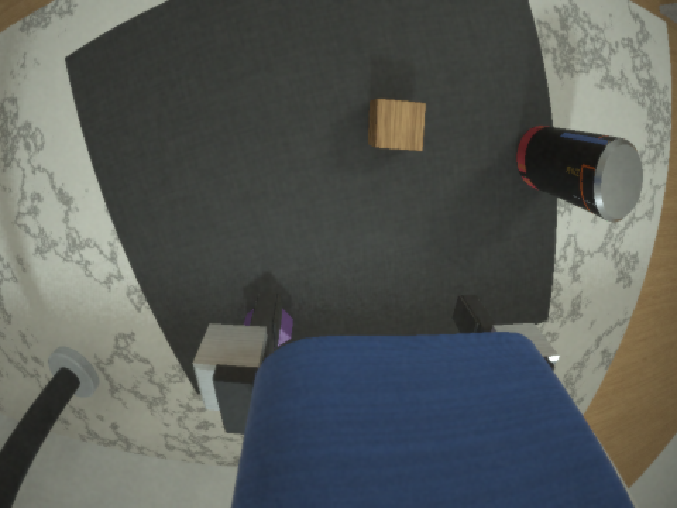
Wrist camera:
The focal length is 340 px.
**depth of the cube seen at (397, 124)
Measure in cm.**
24.8 cm

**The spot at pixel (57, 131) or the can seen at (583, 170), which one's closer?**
The can seen at (583, 170)

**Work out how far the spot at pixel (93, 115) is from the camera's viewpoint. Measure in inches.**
10.0 in

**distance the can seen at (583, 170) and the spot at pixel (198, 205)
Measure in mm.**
337 mm

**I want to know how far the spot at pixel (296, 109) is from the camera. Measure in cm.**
27.4 cm

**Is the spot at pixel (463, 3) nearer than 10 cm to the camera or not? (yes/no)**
No

